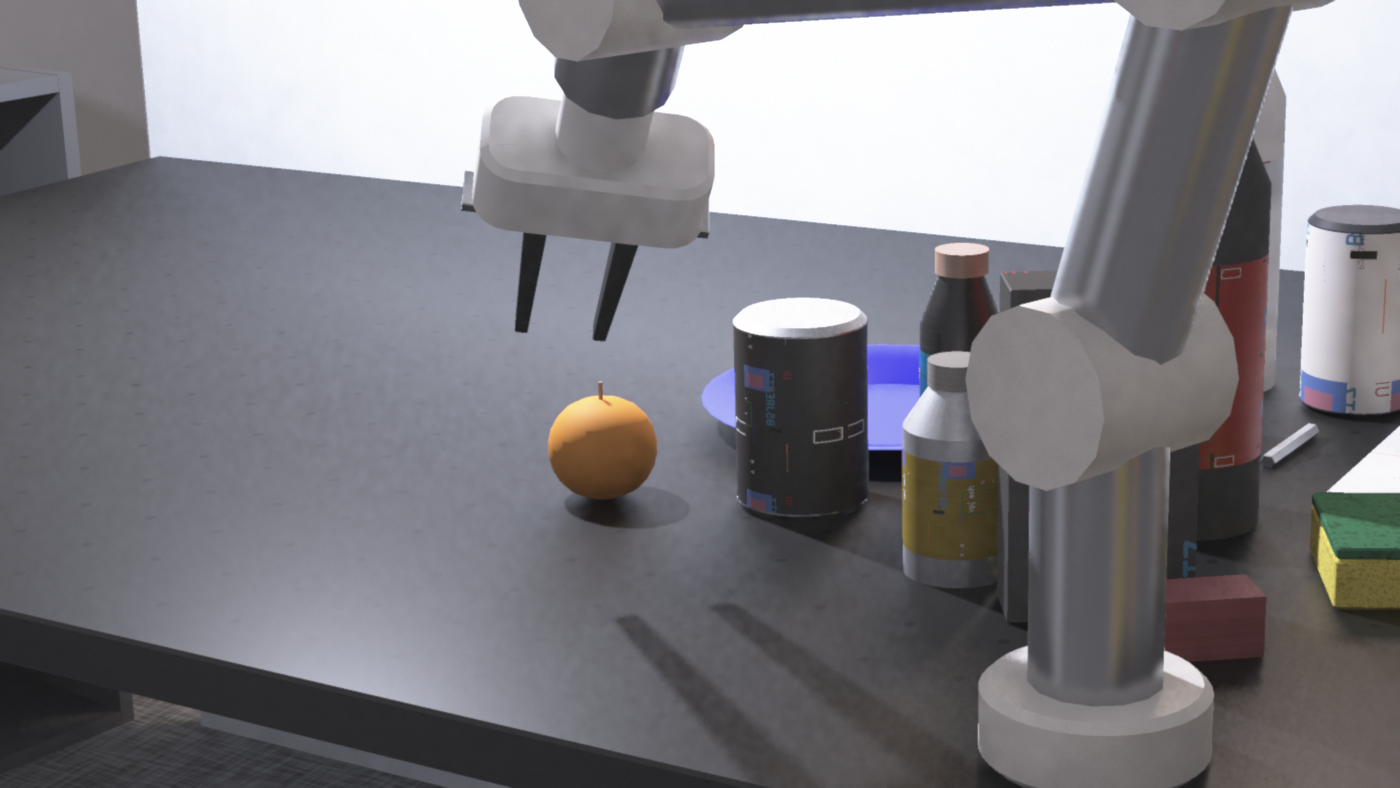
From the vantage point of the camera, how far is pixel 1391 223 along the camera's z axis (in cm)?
148.3

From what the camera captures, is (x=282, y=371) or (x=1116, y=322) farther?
(x=282, y=371)

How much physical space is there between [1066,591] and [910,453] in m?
0.246

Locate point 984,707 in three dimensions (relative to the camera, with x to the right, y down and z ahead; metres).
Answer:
(0.120, 0.133, 1.045)

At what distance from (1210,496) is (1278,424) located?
0.724ft

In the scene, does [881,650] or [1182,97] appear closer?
[1182,97]

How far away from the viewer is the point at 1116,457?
984 millimetres

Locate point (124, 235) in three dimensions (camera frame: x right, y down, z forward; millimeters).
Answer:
(-492, -135, 2112)

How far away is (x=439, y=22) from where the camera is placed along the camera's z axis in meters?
2.243

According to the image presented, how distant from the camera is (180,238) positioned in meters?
2.095

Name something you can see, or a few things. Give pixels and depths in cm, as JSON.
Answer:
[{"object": "can", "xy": [1352, 313], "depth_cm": 149.5}]

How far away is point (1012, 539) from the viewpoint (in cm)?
119.7

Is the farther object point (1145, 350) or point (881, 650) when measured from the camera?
point (881, 650)

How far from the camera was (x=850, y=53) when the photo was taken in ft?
6.677

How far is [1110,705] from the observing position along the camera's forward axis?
1.025 metres

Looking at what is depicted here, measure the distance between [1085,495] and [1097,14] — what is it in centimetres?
98.6

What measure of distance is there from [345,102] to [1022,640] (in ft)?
4.254

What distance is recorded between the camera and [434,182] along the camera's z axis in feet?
7.523
